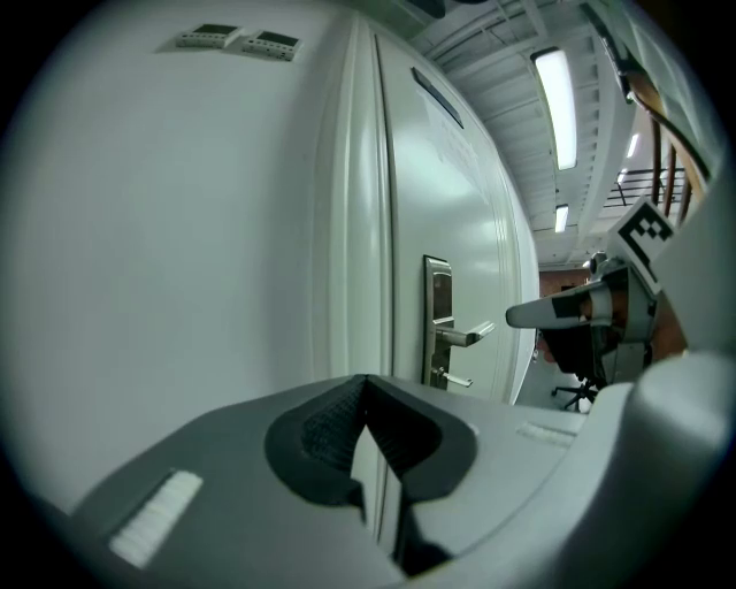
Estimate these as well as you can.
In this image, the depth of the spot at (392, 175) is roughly 9in.
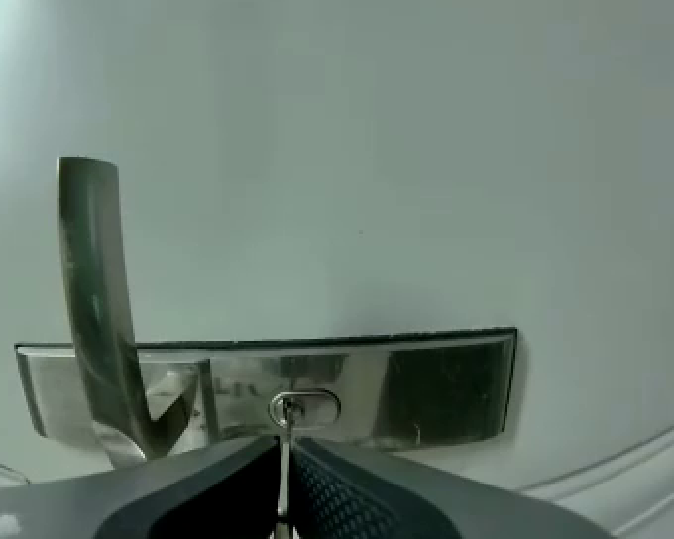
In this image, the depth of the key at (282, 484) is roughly 4in.
